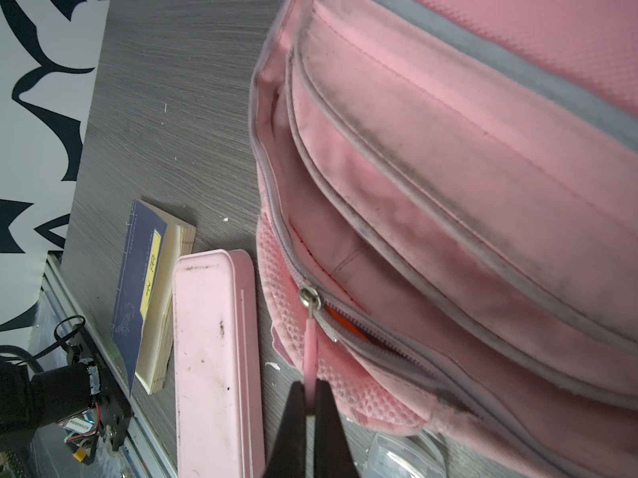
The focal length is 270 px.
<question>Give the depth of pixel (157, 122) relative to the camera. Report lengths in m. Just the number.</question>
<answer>0.336</answer>
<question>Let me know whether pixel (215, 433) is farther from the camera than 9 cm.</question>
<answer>Yes.</answer>
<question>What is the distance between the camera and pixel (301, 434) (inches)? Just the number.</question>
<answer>2.7</answer>
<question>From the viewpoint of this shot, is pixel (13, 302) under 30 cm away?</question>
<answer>No.</answer>
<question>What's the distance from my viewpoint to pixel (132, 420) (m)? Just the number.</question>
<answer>0.334</answer>
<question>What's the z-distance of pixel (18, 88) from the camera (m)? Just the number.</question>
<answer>0.427</answer>
